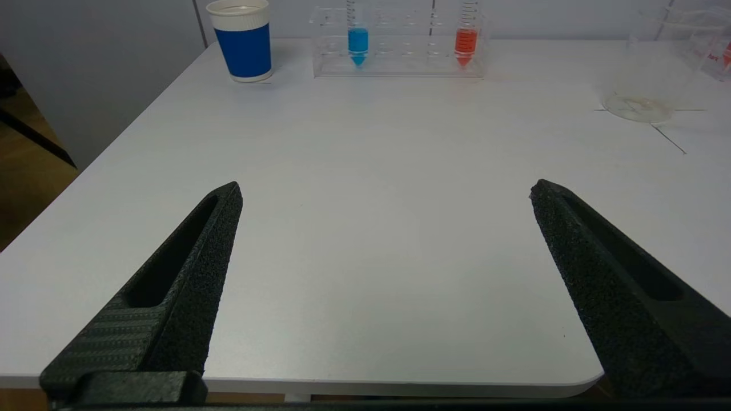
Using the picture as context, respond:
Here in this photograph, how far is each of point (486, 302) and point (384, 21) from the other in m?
0.55

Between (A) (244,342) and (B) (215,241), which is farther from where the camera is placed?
(A) (244,342)

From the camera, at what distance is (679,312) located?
0.07 m

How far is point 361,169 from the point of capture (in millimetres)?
354

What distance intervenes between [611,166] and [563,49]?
0.35 meters

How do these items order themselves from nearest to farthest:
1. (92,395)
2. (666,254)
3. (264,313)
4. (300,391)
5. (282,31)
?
(92,395)
(300,391)
(264,313)
(666,254)
(282,31)

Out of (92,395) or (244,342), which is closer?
(92,395)

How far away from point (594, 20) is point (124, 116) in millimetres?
980

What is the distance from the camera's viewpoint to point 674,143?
15.10 inches

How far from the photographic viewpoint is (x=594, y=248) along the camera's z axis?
0.292ft

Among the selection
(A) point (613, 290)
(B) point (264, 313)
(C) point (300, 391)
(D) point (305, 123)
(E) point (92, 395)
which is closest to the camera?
(E) point (92, 395)

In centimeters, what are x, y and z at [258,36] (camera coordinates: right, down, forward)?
(-13.3, -21.4, 47.1)

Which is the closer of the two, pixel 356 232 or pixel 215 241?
pixel 215 241

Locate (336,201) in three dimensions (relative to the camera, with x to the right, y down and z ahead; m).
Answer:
(-0.022, -0.001, 0.320)

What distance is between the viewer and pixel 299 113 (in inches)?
17.41

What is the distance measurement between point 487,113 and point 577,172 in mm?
131

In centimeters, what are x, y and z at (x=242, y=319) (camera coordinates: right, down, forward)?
(-7.7, 7.5, 23.5)

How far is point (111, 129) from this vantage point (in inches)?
34.28

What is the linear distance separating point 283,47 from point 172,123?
27.5 cm

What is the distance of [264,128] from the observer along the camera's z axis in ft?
1.37

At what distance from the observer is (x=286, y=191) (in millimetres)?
331

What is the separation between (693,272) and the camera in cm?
25.8

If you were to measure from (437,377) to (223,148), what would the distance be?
11.96 inches
